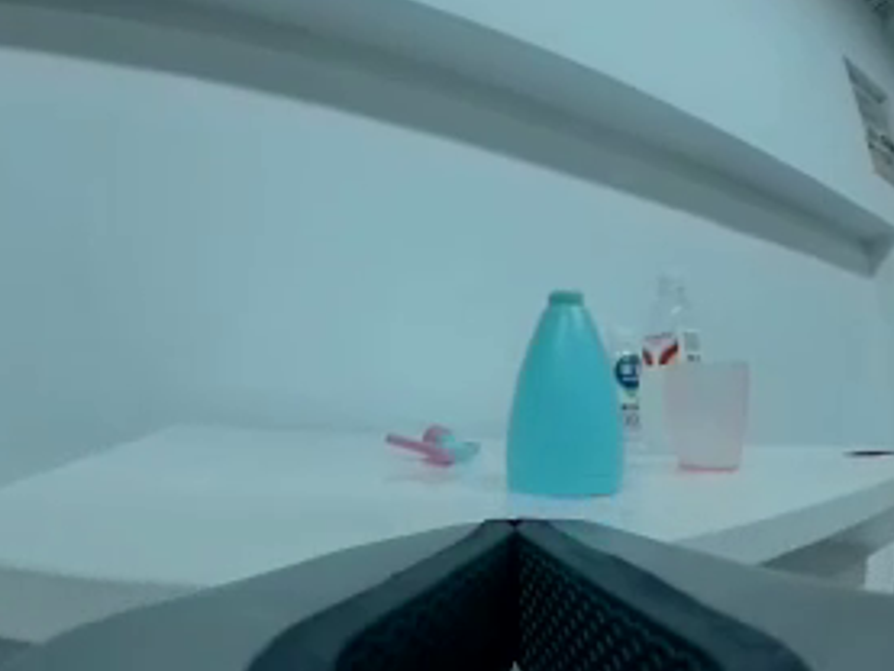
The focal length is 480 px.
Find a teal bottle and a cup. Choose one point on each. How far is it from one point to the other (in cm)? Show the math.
Teal bottle: at (566, 417), depth ≈ 30.0 cm
Cup: at (705, 391), depth ≈ 39.7 cm
Offset across the image ≈ 13.1 cm
Depth offset = 39.7 - 30.0 = 9.7 cm
Distance = sqrt(offset across the image^2 + depth offset^2) = sqrt(13.1^2 + 9.7^2) = 16.3 cm
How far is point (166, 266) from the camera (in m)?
0.641
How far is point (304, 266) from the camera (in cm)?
74.3
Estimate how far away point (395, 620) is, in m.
0.069
